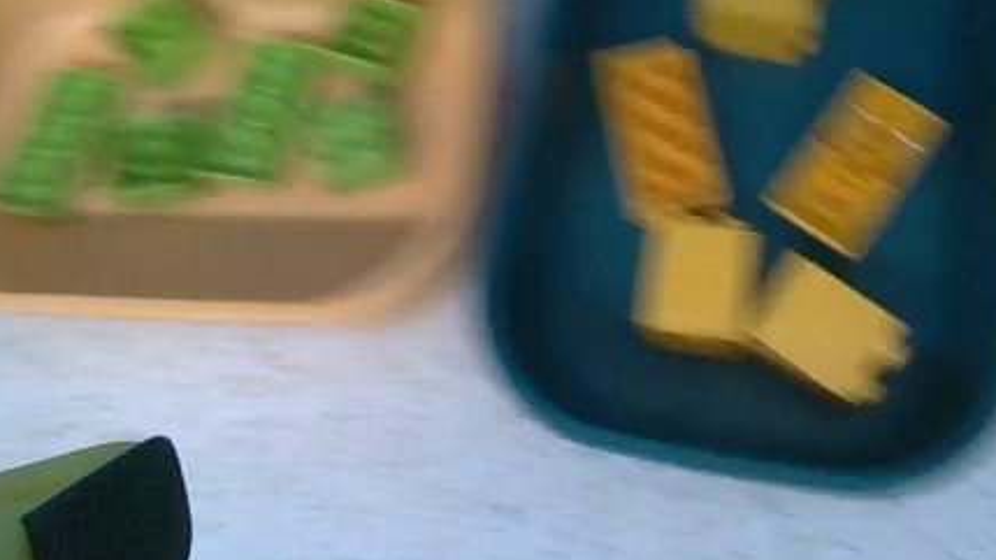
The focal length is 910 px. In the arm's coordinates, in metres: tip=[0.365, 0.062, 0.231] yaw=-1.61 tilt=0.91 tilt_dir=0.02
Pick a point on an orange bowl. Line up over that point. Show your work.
Orange bowl: at (217, 254)
Spot straight below the gripper: (675, 558)
Gap right in the image ≈ -0.177 m
Gap up in the image ≈ 0.111 m
Image right, in the arm's axes = (cos(yaw), sin(yaw)) = (cos(-1.61), sin(-1.61)) = (-0.039, -0.999)
Image up, in the arm's axes = (-sin(yaw), cos(yaw)) = (0.999, -0.039)
Move = gap right · image right + gap up · image up = -0.177 · (-0.039, -0.999) + 0.111 · (0.999, -0.039) = (0.118, 0.172) m
Goal = tip + move = (0.365, 0.062) + (0.118, 0.172) = (0.483, 0.234) m
Distance to move = √(0.118² + 0.172²) = 0.209 m
Already lined up (within 0.02 m)? 0.209 ≥ 0.02, so no
